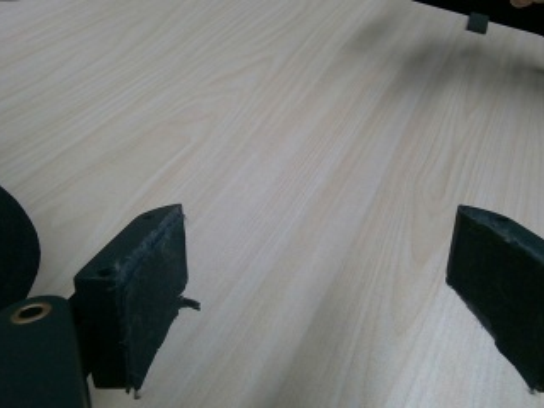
- What is the depth value of the point at x=407, y=281? Tell me briefly.
- Depth: 189 mm.
- Distance from camera to the point at x=437, y=359: does it exceed 290 mm?
- no
- The point at x=475, y=51 or the point at x=369, y=294, farther from camera? Tell me briefly.
- The more distant is the point at x=475, y=51.
- in the picture how much farther away the point at x=182, y=135 is than the point at x=349, y=359
Tell me briefly.
- 91 mm behind.
- What's the camera depth reading for the point at x=425, y=38? Tell me briefly.
- I'd say 368 mm.
- From the point at x=407, y=281, how far is the point at x=475, y=51? Tell me briefly.
- The distance is about 285 mm.
- If you measured straight from the point at x=349, y=359 to the point at x=369, y=294 with a ruler, what would you get? Tell me briefly.
- Best guess: 35 mm.
